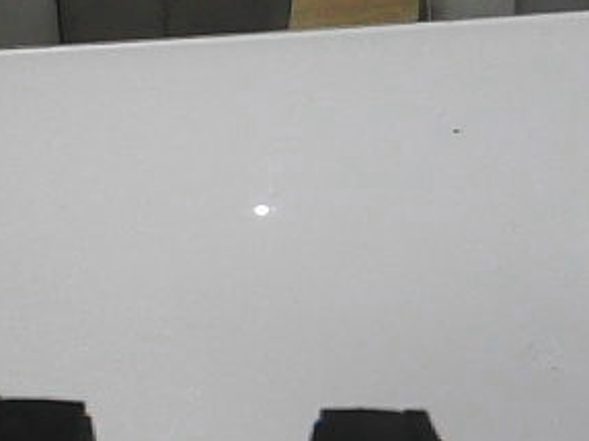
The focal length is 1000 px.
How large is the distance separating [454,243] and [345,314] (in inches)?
4.11

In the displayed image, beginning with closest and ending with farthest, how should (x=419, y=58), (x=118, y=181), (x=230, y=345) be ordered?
(x=230, y=345) → (x=118, y=181) → (x=419, y=58)

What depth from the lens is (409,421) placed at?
0.115 meters

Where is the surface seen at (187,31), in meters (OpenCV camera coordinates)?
(-0.120, -0.213, 1.132)

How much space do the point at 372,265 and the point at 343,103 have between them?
7.95 inches

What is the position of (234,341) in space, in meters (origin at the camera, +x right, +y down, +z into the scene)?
(-0.035, 0.072, 0.598)

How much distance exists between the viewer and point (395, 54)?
883mm

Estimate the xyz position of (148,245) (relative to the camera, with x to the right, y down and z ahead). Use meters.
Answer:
(-0.098, 0.016, 0.669)

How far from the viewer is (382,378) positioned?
58.0 centimetres

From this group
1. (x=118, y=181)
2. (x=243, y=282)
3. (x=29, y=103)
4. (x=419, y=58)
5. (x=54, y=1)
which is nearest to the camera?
(x=243, y=282)

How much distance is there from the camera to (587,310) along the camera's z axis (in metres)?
0.631

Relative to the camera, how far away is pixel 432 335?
60.9cm

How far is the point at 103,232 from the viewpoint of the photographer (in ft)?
2.223

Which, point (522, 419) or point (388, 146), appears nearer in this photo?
point (522, 419)

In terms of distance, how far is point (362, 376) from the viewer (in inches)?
22.86

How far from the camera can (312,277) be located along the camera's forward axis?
64.7 centimetres

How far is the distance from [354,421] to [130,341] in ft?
1.628

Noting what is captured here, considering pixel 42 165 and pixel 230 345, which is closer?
pixel 230 345

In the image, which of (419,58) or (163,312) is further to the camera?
(419,58)

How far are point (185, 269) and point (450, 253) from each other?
174 millimetres

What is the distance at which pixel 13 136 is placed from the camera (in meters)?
0.771

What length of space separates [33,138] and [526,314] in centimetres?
39.0

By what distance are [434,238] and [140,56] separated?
335 mm
